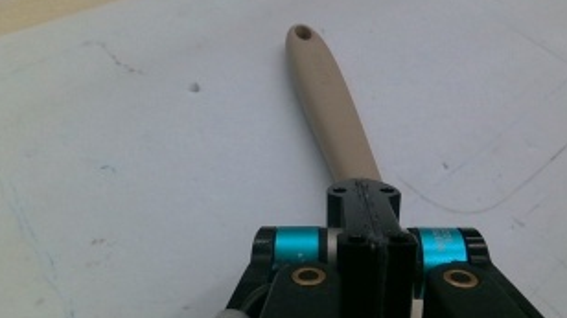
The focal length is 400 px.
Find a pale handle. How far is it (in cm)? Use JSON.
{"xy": [319, 81], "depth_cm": 19.1}
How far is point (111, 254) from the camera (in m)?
0.150
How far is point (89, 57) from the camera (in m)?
0.209
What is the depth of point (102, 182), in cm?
16.7
